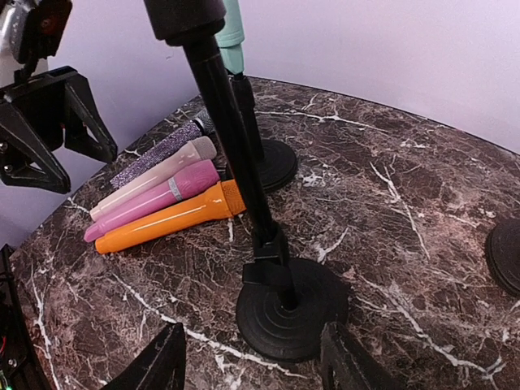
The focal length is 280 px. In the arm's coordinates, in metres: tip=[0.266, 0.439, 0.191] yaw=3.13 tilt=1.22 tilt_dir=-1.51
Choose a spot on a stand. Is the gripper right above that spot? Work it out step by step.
Stand: pixel (289, 296)
Spot straight below the gripper: (289, 381)
Offset right in the picture ≈ 0.007 m
Offset up in the picture ≈ 0.069 m
Picture right, in the arm's axes = (cos(yaw), sin(yaw)) = (cos(3.13), sin(3.13)) = (-1.000, 0.012)
Picture up, in the arm's axes = (-sin(yaw), cos(yaw)) = (-0.012, -1.000)
Move = offset right · picture right + offset up · picture up = 0.007 · (-1.000, 0.012) + 0.069 · (-0.012, -1.000) = (-0.008, -0.069) m
New position = tip + move = (0.266, 0.439) + (-0.008, -0.069) = (0.258, 0.370) m
Length of the move = √((-0.008)² + (-0.069)²) = 0.069 m
Lined up (within 0.02 m)? 0.069 ≥ 0.02, so no
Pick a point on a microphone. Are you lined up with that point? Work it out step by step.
Microphone: pixel (197, 176)
Spot straight below the gripper: (289, 381)
Offset right in the picture ≈ -0.105 m
Offset up in the picture ≈ 0.258 m
Picture right, in the arm's axes = (cos(yaw), sin(yaw)) = (cos(3.13), sin(3.13)) = (-1.000, 0.012)
Picture up, in the arm's axes = (-sin(yaw), cos(yaw)) = (-0.012, -1.000)
Move = offset right · picture right + offset up · picture up = -0.105 · (-1.000, 0.012) + 0.258 · (-0.012, -1.000) = (0.102, -0.259) m
New position = tip + move = (0.266, 0.439) + (0.102, -0.259) = (0.368, 0.180) m
Length of the move = √(0.102² + (-0.259)²) = 0.278 m
Lined up (within 0.02 m)? 0.278 ≥ 0.02, so no
